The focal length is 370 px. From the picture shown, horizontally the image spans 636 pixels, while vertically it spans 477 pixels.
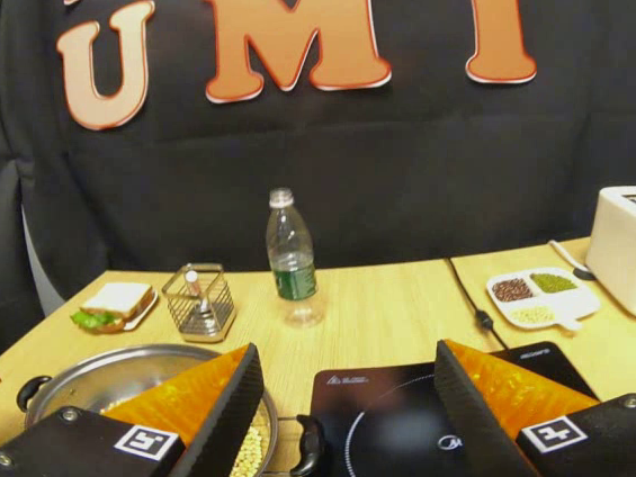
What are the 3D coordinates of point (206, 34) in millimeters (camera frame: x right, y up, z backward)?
(-231, 447, -577)

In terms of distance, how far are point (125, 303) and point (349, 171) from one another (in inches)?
19.90

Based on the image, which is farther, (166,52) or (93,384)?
(166,52)

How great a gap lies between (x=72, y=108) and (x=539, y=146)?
41.91 inches

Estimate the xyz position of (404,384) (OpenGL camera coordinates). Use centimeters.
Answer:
(9.2, -18.6, -36.0)

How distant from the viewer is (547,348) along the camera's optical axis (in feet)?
1.106

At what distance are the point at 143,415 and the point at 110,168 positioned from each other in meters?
0.793

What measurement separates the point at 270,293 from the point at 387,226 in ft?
0.932

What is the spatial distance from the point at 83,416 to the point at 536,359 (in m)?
0.408

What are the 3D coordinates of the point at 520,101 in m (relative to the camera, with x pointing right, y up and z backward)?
(0.416, 0.307, -0.599)

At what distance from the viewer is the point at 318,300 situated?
0.550 meters

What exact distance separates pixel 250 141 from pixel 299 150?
0.102 meters

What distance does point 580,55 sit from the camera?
0.529 metres

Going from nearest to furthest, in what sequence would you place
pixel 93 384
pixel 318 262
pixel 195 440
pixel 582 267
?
pixel 195 440 → pixel 93 384 → pixel 582 267 → pixel 318 262

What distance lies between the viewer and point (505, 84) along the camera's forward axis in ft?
1.929

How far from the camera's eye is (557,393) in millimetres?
87

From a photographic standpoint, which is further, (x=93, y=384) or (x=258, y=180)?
(x=258, y=180)

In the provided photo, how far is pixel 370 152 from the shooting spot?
674 mm

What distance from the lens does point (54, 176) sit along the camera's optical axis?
720mm

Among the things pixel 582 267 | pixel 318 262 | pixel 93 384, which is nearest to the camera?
pixel 93 384

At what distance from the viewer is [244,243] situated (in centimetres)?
77.6

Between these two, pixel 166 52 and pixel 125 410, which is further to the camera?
pixel 166 52

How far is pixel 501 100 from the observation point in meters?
0.603
